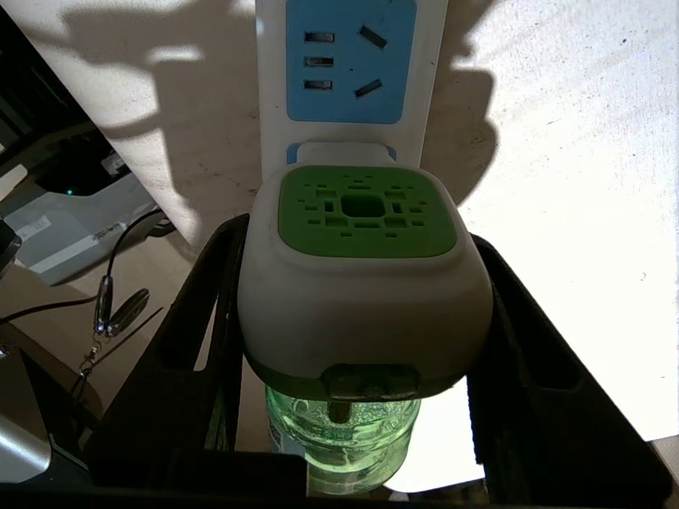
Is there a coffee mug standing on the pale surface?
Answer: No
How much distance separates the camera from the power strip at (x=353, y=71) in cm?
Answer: The power strip at (x=353, y=71) sits 13.3 cm from the camera.
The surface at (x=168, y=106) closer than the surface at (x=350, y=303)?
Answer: no
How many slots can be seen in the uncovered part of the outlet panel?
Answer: Five
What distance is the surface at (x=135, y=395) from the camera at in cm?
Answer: The depth of the surface at (x=135, y=395) is 7.1 cm.
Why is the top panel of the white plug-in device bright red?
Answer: The top panel of the white device is actually green, not red.
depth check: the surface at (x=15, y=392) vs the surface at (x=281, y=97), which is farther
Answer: Looking at the surface at (x=15, y=392) and the surface at (x=281, y=97), the one further back is the surface at (x=15, y=392).
